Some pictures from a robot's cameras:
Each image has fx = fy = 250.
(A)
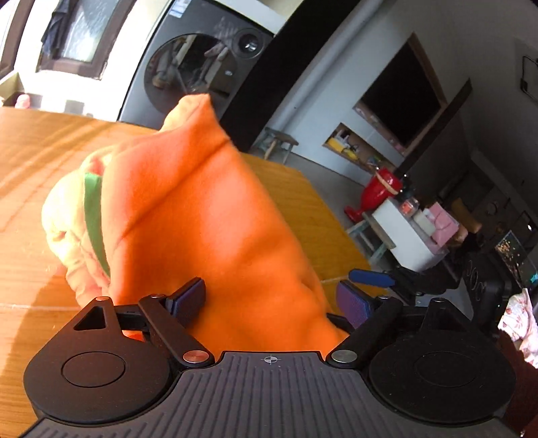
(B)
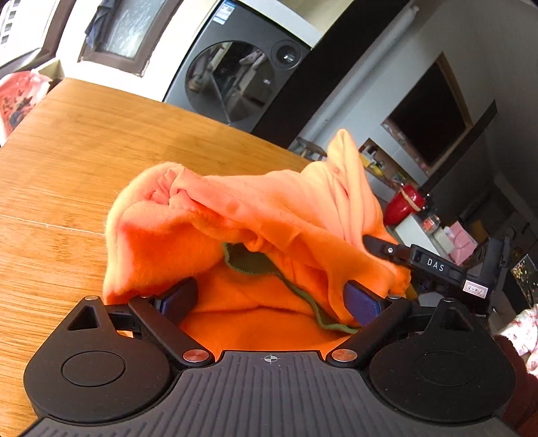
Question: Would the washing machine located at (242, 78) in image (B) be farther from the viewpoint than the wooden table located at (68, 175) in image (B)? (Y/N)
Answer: Y.

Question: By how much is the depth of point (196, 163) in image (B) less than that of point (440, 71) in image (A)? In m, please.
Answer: 2.02

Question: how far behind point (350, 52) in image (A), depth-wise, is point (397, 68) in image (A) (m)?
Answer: 0.32

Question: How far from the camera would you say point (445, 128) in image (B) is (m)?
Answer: 2.72

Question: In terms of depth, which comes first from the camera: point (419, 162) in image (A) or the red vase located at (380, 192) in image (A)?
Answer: red vase located at (380, 192) in image (A)

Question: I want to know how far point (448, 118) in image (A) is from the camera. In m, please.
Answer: 3.11

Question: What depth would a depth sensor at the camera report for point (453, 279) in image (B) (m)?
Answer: 0.16

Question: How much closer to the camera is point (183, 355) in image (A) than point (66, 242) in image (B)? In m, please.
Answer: 0.05

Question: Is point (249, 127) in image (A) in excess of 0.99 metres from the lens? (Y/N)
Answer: Y.

